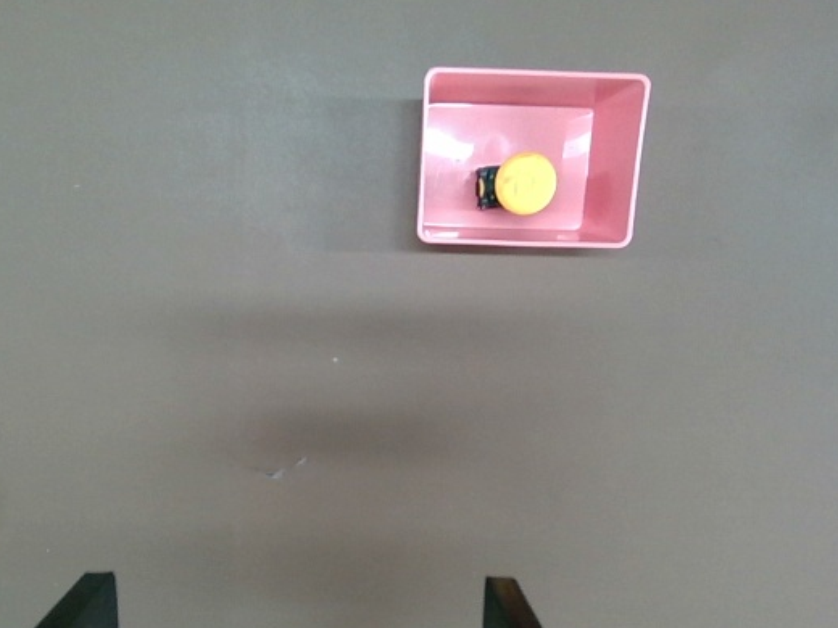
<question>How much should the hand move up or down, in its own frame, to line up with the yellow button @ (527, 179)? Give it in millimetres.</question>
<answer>up by 152</answer>
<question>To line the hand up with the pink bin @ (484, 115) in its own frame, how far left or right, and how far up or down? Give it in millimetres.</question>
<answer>right by 116, then up by 211</answer>
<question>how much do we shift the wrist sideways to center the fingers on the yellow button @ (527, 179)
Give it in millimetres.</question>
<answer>right by 130</answer>
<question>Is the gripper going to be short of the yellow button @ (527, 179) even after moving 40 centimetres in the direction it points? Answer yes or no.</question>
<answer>no</answer>
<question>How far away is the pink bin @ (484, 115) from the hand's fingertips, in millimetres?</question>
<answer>405</answer>
